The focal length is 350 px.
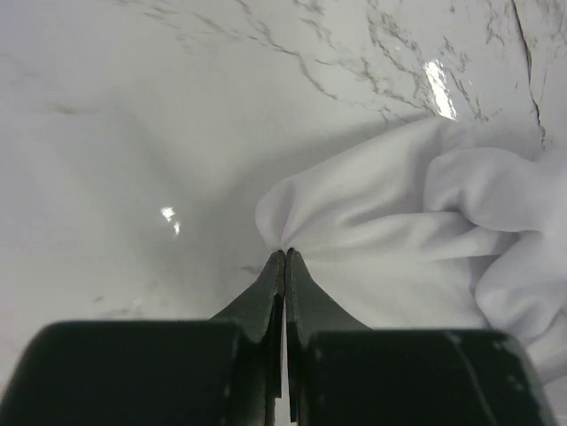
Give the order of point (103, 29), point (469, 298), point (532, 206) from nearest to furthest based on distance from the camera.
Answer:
point (103, 29)
point (532, 206)
point (469, 298)

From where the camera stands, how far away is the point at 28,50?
5.59 inches

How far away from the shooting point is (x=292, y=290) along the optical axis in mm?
98

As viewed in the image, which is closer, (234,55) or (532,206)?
(234,55)

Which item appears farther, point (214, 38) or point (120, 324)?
point (214, 38)

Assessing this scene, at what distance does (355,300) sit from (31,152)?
0.177m

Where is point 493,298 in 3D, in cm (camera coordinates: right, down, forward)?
(12.4, 5.1, 20.8)

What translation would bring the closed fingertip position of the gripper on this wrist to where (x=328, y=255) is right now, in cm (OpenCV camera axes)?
(2.3, 0.3, 3.8)

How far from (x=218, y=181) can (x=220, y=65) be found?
5.4cm

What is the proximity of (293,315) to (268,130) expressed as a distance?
0.368 feet

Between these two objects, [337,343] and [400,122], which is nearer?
[337,343]

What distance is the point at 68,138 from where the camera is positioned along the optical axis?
153 mm

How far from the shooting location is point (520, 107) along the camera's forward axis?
0.200 m

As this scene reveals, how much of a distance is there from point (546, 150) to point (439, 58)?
0.094m

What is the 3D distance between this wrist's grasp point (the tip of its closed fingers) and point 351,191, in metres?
0.056

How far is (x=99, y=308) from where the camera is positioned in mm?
175

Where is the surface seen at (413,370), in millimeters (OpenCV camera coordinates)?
(11, 14, 31)

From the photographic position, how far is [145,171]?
164 millimetres

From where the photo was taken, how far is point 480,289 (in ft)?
0.680

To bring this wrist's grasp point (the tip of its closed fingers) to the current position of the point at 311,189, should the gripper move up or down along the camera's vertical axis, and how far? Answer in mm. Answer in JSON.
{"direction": "up", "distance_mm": 31}

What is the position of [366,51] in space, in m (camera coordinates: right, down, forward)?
(0.039, -0.081, 0.173)

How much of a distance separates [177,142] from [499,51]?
0.178 meters

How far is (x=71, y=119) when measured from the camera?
0.152 meters

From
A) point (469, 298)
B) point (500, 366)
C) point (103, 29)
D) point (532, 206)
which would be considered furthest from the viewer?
point (469, 298)

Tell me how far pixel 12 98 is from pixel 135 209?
67 mm

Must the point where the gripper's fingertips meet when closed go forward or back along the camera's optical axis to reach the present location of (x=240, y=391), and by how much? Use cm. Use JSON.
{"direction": "back", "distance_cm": 10.7}

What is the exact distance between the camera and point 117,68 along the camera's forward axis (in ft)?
0.494
